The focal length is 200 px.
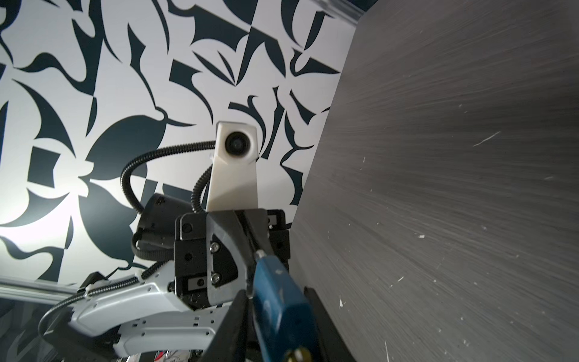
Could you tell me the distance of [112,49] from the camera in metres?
0.53

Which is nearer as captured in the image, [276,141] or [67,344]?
[67,344]

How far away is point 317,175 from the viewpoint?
0.57m

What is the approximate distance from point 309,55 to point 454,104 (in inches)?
19.30

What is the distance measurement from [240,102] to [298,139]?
0.21 meters

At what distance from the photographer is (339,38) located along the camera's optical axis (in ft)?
2.10

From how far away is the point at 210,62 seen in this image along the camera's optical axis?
0.58 metres

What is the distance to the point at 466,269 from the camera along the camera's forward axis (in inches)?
7.68

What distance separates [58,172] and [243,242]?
71.7cm

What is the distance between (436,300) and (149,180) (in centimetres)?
68.6

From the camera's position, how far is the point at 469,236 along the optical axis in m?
0.20

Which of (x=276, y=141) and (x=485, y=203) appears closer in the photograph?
(x=485, y=203)

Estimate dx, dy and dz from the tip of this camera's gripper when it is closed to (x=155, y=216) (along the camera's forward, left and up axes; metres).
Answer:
(0.135, 0.136, 0.015)

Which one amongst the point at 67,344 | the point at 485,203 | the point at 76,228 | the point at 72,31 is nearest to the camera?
the point at 485,203

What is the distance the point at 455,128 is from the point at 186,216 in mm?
310

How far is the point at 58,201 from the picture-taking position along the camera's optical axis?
1.867 ft

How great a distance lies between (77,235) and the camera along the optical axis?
1.957 feet

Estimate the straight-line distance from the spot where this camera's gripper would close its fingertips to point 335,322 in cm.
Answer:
32.2

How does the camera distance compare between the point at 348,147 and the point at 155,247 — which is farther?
the point at 348,147

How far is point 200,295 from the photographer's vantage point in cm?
17.3

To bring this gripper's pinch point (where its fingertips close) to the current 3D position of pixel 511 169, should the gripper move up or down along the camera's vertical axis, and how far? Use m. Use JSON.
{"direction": "up", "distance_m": 0.063}

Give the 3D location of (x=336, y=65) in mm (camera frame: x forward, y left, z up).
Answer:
(655, -193, 358)

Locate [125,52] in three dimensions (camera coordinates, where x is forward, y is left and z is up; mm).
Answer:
(535, 399, 324)

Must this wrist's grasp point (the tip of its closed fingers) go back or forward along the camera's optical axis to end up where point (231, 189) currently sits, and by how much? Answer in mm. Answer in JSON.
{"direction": "forward", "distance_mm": 93}

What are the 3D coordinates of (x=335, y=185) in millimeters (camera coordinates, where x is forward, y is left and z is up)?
(462, -134, -6)

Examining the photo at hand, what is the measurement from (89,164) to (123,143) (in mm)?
108

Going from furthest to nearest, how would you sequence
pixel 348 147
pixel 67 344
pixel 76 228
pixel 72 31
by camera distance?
pixel 76 228 > pixel 72 31 > pixel 348 147 > pixel 67 344
